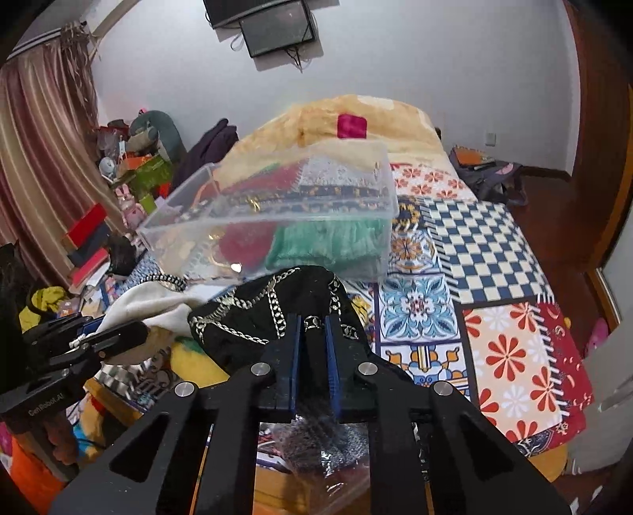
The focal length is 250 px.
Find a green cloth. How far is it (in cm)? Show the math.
Pixel: (330, 244)
Endpoints: (270, 248), (388, 244)
Size in the image = √((388 - 270)² + (248 - 244)²) = 118 px
Physical size ≈ 9.4 cm
Distance = focal length · physical size / size in the image = 250 · 9.4 / 118 = 19.9 cm
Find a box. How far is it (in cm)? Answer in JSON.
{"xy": [214, 237], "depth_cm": 20.3}
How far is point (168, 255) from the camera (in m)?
0.238
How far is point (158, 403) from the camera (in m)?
0.054
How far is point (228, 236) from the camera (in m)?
0.200
